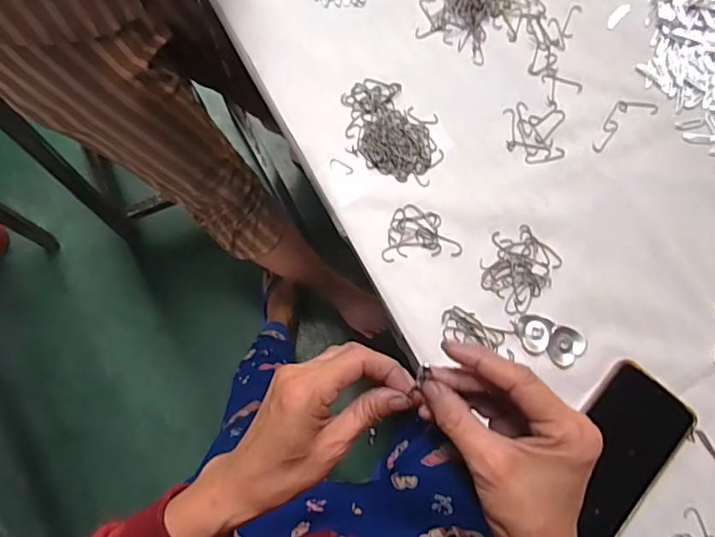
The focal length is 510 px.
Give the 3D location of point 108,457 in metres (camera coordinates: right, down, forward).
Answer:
(-0.570, 0.433, 1.167)

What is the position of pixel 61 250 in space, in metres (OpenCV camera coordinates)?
(-0.735, -0.046, 1.266)

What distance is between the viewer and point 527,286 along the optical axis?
0.47m

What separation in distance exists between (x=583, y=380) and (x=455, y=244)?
166 mm

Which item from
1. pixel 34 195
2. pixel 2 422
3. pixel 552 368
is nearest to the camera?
pixel 552 368

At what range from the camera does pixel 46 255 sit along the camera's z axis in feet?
4.13

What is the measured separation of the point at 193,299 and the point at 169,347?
0.430 feet

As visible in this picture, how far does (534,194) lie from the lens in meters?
0.50

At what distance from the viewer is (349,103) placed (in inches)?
20.64

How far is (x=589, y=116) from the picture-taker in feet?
1.70

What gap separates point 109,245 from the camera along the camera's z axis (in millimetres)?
1243

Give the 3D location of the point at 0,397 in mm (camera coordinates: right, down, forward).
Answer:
(-844, 304, 1206)

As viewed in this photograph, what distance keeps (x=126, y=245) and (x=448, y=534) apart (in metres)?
1.04

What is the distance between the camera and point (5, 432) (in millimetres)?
1192

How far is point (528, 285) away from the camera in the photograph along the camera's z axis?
1.551 feet

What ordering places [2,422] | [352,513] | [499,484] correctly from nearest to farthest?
[499,484] → [352,513] → [2,422]

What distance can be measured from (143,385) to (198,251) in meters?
0.35

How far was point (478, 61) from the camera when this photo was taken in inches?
21.12

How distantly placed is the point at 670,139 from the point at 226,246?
0.68 meters

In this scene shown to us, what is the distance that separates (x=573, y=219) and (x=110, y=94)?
58.9 centimetres

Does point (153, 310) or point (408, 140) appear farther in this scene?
point (153, 310)

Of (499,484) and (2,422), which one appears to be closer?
(499,484)

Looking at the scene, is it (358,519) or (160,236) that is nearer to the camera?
(358,519)
